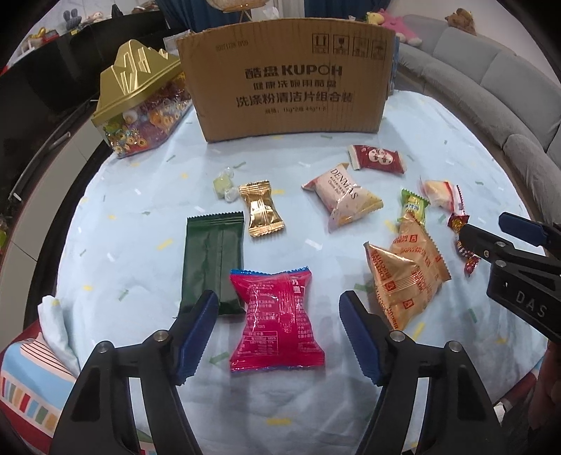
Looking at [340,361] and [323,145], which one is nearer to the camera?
[340,361]

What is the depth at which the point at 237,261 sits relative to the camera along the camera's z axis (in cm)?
16.0

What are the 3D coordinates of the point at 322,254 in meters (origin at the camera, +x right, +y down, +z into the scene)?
(0.034, 0.013, 0.164)

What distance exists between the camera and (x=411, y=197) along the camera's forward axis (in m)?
0.17

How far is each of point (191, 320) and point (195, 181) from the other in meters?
0.18

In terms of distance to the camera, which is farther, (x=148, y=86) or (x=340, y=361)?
(x=148, y=86)

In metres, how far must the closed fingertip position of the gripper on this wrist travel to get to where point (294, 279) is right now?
0.02

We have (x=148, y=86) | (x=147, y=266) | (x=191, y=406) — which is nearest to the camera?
(x=191, y=406)

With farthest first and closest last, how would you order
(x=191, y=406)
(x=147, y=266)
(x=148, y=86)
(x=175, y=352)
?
(x=148, y=86), (x=147, y=266), (x=191, y=406), (x=175, y=352)

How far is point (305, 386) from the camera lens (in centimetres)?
11.5

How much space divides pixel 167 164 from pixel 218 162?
3.13 inches

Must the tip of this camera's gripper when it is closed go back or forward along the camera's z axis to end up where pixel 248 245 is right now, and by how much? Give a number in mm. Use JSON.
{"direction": "forward", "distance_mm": 44}

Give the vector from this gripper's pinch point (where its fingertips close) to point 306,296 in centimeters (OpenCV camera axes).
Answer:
(2.0, 0.7, 1.8)

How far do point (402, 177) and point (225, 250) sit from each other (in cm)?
19.5

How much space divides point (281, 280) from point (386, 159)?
16.6 cm

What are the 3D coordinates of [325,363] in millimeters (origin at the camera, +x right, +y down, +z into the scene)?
(31, 83, 122)

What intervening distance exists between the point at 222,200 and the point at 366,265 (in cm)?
14.3

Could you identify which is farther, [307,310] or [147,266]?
[147,266]

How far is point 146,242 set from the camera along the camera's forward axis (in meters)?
0.18

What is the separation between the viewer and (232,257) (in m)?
0.16

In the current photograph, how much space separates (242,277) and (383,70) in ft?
0.84

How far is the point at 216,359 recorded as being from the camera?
0.13 metres

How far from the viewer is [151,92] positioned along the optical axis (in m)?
0.22

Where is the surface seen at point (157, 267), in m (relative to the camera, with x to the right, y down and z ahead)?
(-0.107, 0.027, 0.169)

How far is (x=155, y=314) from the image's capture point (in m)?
0.15

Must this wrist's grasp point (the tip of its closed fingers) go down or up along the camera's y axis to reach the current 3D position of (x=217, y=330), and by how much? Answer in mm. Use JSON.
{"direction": "down", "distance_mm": 32}

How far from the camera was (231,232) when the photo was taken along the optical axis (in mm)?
173
